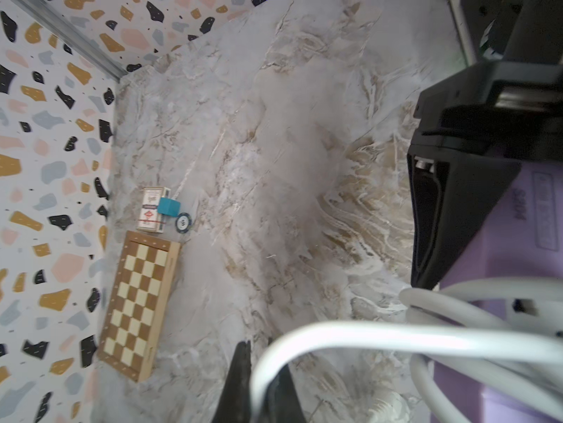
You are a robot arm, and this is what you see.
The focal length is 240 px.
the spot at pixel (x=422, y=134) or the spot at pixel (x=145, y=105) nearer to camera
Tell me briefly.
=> The nearer one is the spot at pixel (x=422, y=134).
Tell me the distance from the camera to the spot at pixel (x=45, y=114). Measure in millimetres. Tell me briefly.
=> The depth is 454 mm.
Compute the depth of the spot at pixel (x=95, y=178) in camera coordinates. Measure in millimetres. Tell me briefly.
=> Its depth is about 530 mm.
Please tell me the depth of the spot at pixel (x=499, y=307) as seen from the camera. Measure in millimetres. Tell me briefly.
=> Somewhere near 101 mm.
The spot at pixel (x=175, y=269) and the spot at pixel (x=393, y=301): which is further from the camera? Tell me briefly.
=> Looks like the spot at pixel (x=175, y=269).
